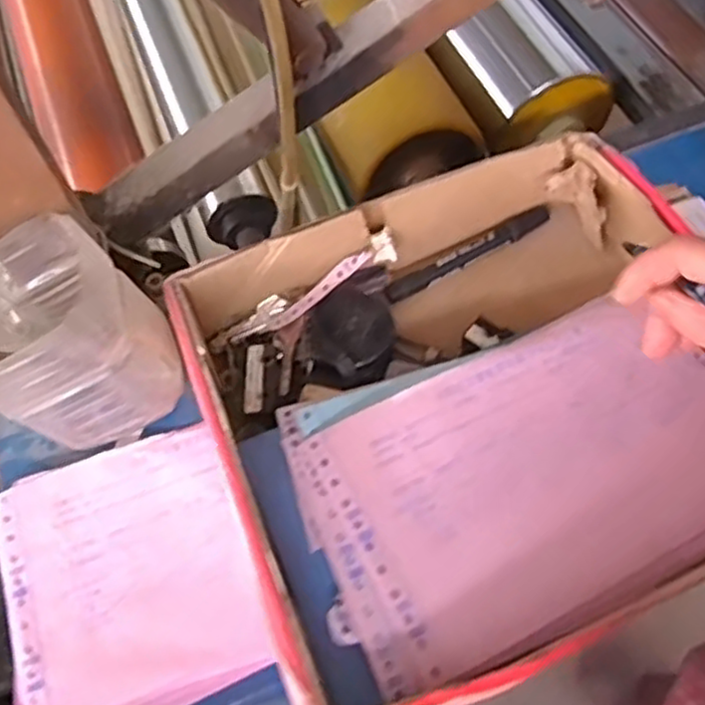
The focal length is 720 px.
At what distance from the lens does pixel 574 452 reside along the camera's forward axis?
0.40 metres

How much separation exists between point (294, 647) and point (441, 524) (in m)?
0.10

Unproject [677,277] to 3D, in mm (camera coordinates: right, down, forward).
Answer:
(144, -34, 317)

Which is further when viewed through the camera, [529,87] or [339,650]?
[529,87]

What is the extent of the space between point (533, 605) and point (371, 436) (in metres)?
0.12

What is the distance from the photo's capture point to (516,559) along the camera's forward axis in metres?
0.38

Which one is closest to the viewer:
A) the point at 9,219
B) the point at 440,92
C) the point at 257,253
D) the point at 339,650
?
the point at 339,650

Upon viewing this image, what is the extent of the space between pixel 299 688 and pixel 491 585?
0.11 metres

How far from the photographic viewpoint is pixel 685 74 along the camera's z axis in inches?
27.90

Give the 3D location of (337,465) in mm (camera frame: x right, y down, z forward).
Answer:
(-8, 59, 386)

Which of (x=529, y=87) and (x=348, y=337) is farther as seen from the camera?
(x=529, y=87)

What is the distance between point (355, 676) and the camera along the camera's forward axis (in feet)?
1.09

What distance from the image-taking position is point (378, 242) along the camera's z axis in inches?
18.10

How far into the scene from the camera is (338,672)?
0.34 m

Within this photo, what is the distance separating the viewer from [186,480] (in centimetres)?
43.8

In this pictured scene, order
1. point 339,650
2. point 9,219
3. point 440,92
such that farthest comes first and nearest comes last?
point 440,92 → point 9,219 → point 339,650

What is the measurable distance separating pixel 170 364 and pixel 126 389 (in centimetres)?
2.9

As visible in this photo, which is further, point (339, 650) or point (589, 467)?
point (589, 467)

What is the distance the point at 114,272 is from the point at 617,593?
0.32 metres

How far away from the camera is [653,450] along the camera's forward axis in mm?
404

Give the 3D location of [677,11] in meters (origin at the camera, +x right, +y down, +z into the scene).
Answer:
(0.349, -0.366, 0.753)

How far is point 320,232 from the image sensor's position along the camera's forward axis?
0.44 meters

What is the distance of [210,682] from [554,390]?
9.52 inches
